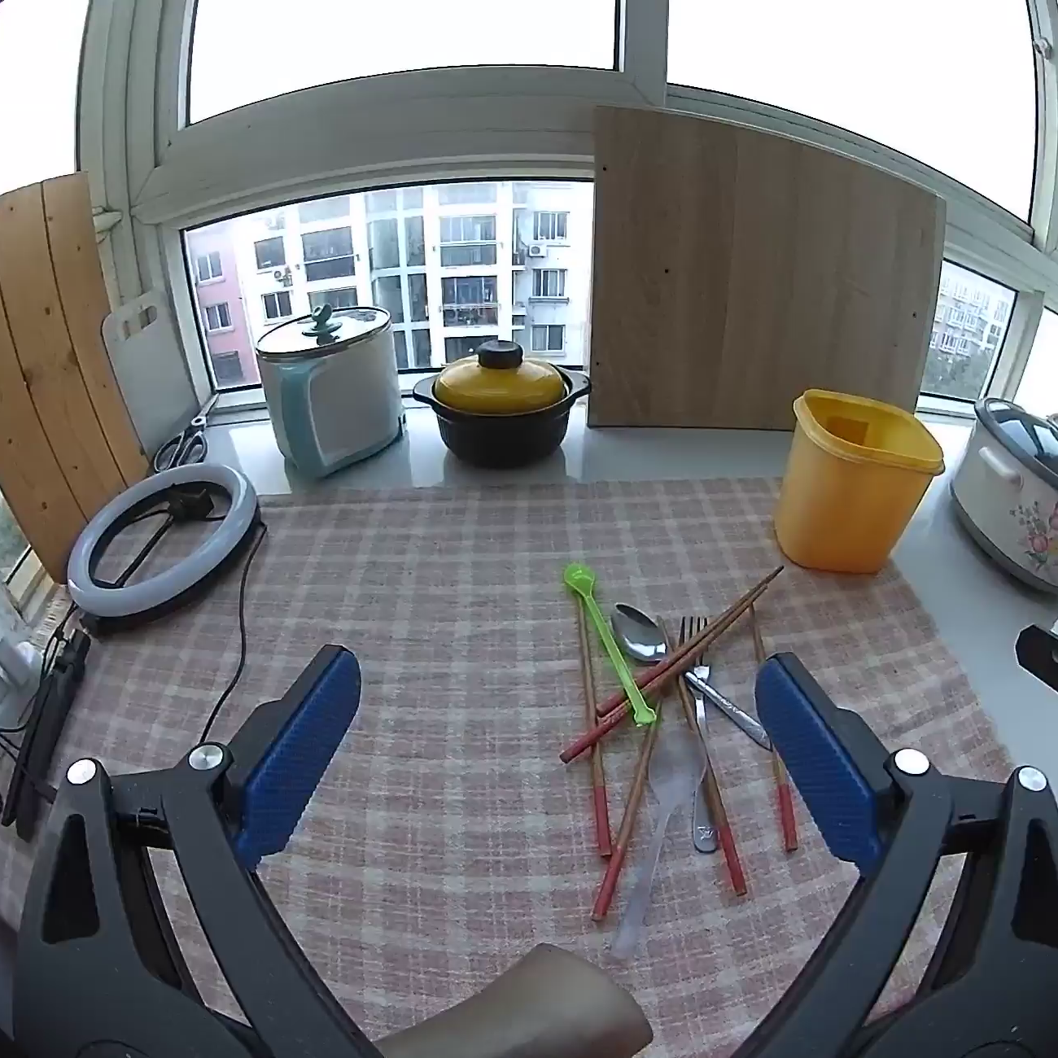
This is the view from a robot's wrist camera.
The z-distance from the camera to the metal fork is 25.7 cm.
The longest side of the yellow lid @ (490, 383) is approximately 13.6 cm.
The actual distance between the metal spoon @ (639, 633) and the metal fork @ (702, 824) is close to 15.1 cm.
